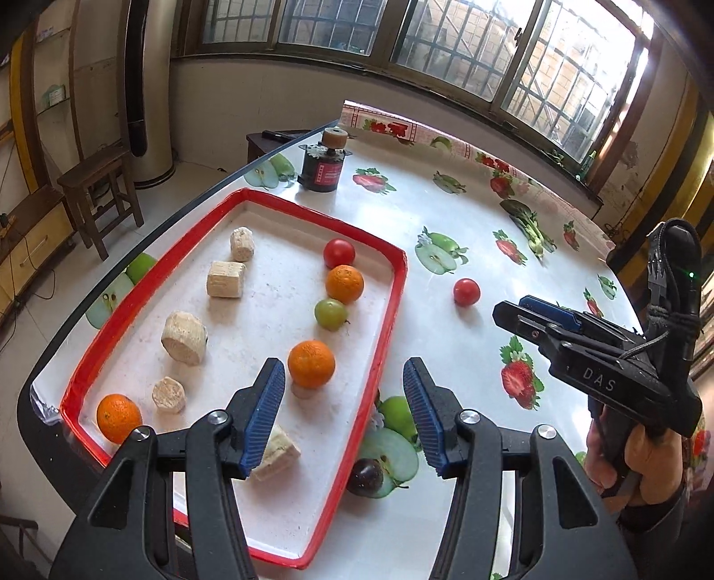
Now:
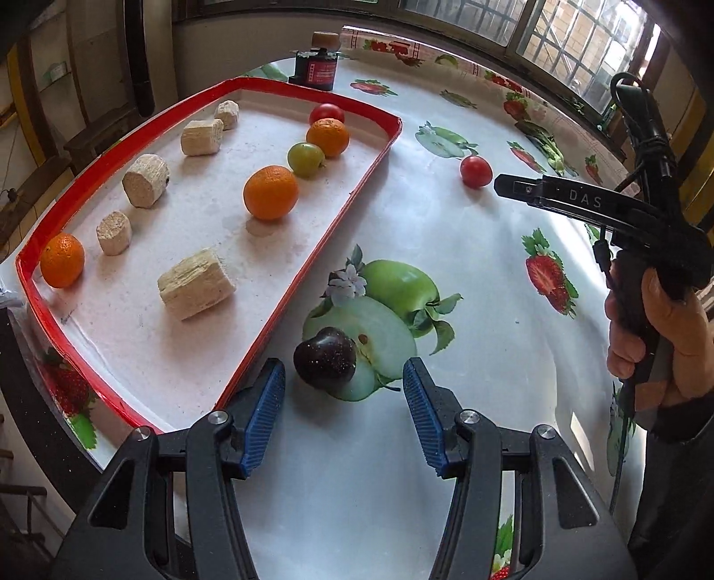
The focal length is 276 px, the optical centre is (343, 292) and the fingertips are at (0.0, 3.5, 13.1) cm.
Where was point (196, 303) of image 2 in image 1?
[272, 467]
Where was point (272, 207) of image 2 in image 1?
[314, 379]
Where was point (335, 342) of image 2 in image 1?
[371, 473]
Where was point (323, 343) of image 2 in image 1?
[364, 472]
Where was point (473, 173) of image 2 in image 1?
[465, 296]
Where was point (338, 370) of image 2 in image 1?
[373, 486]
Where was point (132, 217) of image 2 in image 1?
[178, 375]
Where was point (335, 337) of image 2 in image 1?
[371, 470]
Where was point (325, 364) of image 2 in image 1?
[365, 484]
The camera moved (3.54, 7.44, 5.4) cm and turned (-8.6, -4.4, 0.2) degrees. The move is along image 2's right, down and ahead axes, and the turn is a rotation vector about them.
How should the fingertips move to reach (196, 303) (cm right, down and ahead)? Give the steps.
In image 1: (272, 467)
Lens distortion: noticeable, but triangulation still works here
Without the rotation = (272, 467) rotated by (8.6, 4.4, -0.2) degrees = (299, 412)
Parallax in y = 412 - 303 = 109 px
Pixels from centre = 412 - 292 = 120 px
Depth = (focal length * move down - pixels from centre * move ahead) / parallax = (276 * 7.44 - 120 * 5.4) / 109 = (2053.44 - 648) / 109 = 1405.44 / 109 = 12.9 cm
Right of the camera: about -7.7 cm
Down from the camera: about 0.5 cm
From the fingertips = (right, down, depth) - fingertips = (-7.7, 0.5, 12.9) - (0.0, 3.5, 13.1) = (-7.7, -3.0, -0.2) cm
If I closed now, would that point be between the fingertips? no
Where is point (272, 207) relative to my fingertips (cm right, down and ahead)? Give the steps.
In image 1: (314, 379)
Lens distortion: small
Without the rotation = (314, 379) rotated by (8.6, 4.4, -0.2) degrees = (336, 335)
Parallax in y = 335 - 207 = 128 px
Pixels from centre = 335 - 292 = 43 px
Depth = (focal length * move down - pixels from centre * move ahead) / parallax = (276 * 7.44 - 43 * 5.4) / 128 = (2053.44 - 232.2) / 128 = 1821.24 / 128 = 14.2 cm
Right of the camera: about -3.8 cm
Down from the camera: about -4.7 cm
From the fingertips = (right, down, depth) - fingertips = (-3.8, -4.7, 14.2) - (0.0, 3.5, 13.1) = (-3.8, -8.2, 1.1) cm
If I closed now, would that point be between the fingertips? no
